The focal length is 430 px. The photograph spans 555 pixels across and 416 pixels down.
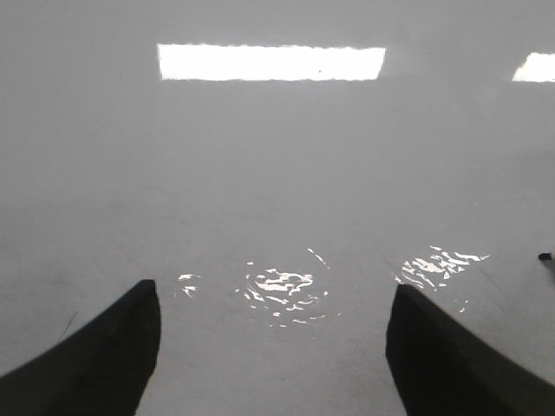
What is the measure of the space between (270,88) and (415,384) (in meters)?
0.206

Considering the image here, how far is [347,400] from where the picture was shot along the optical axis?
0.251 meters

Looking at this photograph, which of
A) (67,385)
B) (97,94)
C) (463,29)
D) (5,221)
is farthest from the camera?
(463,29)

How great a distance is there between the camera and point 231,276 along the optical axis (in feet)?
0.808

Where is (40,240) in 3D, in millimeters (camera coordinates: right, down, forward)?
(-123, 26, 224)

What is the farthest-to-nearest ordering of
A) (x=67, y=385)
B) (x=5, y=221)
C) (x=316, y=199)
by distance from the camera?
(x=316, y=199) → (x=5, y=221) → (x=67, y=385)

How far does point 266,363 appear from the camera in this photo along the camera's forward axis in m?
0.243

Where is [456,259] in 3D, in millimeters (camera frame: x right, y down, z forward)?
(117, 45, 283)

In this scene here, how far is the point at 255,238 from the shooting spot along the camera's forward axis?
0.253 metres

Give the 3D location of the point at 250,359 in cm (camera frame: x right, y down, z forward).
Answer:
(-1.6, 9.5, 24.1)

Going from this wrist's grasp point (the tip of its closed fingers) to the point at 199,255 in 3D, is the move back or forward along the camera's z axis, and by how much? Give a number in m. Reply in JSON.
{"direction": "forward", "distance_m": 0.127}

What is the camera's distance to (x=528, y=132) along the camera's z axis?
1.030ft

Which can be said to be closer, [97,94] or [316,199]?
[97,94]

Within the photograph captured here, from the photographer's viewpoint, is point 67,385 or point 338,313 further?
point 338,313

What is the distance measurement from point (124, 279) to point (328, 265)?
0.118 metres

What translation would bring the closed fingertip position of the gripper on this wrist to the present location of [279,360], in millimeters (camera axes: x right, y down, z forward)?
(1, 64, 129)

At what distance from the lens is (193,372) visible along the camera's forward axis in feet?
0.764

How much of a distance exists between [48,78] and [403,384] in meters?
0.230

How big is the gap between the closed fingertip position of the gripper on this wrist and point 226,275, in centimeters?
13.3

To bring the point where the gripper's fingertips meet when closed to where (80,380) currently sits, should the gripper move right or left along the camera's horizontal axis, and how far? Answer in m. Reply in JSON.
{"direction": "left", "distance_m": 0.031}

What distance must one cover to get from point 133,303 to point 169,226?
0.488 ft

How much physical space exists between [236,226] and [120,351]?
168 mm

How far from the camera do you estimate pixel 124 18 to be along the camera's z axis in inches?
9.86

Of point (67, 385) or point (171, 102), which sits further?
point (171, 102)

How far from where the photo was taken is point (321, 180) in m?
0.269

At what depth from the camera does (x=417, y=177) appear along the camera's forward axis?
11.27 inches

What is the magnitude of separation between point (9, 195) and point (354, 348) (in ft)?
0.685
